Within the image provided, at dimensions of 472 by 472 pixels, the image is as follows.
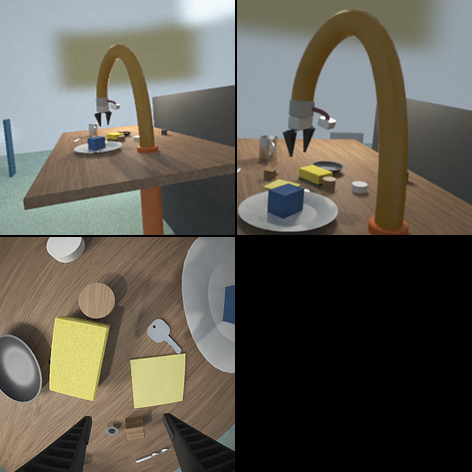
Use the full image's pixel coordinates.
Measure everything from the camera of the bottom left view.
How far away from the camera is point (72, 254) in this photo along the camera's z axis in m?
0.139

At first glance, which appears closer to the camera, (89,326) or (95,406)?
(89,326)

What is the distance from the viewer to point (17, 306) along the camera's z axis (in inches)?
6.70

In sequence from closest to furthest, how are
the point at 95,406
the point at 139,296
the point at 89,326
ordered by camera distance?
1. the point at 89,326
2. the point at 139,296
3. the point at 95,406

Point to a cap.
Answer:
(65, 248)

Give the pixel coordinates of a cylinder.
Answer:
(97,300)

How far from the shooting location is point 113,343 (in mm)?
185

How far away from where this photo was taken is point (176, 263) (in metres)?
0.156

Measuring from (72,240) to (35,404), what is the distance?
0.827 ft

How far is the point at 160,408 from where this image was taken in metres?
0.213

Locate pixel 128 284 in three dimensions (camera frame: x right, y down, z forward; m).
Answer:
(0.014, -0.086, 0.165)

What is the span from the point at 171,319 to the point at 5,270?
0.258m

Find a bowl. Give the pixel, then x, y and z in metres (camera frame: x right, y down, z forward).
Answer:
(14, 368), at (-0.163, 0.023, 0.192)

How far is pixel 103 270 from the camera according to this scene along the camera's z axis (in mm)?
160

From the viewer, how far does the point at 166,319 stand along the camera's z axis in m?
0.177

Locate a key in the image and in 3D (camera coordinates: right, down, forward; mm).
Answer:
(161, 334), at (56, -26, 178)

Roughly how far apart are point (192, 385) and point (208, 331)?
8.6 cm

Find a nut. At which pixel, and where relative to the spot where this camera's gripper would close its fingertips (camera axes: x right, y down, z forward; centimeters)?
(112, 431), offset (-1.7, 7.5, 10.9)

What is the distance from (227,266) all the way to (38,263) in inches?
10.83

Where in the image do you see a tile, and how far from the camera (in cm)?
[158, 379], 19.5 cm

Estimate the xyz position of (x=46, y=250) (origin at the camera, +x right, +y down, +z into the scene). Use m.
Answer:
(-0.098, -0.144, 0.149)

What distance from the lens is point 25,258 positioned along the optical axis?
0.151 m
